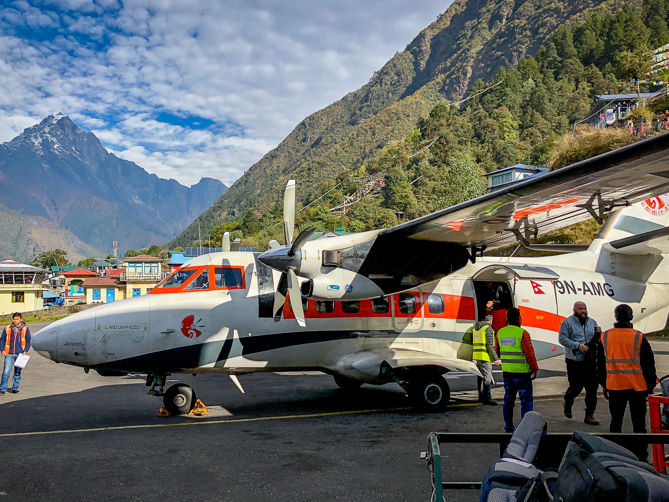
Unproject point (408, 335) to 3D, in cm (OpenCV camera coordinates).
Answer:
(150, 171, 985)

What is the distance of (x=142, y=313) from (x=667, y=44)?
310 feet

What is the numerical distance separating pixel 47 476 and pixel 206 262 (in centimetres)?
449

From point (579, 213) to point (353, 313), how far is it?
448 cm

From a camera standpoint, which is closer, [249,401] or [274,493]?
[274,493]

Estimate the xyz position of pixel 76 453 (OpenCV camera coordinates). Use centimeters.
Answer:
(-342, 268, 633)

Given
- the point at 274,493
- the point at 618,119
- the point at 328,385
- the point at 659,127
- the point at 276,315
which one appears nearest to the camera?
the point at 274,493

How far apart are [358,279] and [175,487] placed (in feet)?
14.7

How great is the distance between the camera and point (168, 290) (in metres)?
8.93

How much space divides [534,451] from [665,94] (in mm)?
55969

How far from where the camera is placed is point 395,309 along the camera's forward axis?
982 cm

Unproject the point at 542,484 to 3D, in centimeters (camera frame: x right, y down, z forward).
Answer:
(97, 109, 229)

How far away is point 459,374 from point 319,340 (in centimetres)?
311

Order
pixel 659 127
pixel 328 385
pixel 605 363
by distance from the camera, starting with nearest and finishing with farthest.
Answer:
pixel 605 363 < pixel 328 385 < pixel 659 127

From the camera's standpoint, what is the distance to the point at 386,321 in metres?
9.74

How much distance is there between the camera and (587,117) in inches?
2590

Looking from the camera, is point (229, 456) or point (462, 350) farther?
point (462, 350)

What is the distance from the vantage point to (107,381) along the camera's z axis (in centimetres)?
1270

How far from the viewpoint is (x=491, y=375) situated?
33.0 feet

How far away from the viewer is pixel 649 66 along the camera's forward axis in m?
73.0

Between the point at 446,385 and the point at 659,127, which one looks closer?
the point at 446,385

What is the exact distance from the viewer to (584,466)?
2049 mm

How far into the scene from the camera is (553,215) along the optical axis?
855cm
